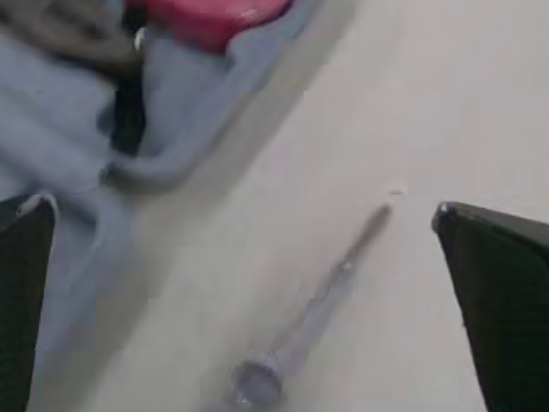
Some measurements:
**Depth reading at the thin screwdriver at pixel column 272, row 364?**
17.6 cm.

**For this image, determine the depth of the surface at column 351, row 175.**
20.0 cm.

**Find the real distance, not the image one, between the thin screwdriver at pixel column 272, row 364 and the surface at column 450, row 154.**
8.7 cm.

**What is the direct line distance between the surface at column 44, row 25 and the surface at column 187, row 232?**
7.7 cm.

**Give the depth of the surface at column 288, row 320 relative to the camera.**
18.1 cm.

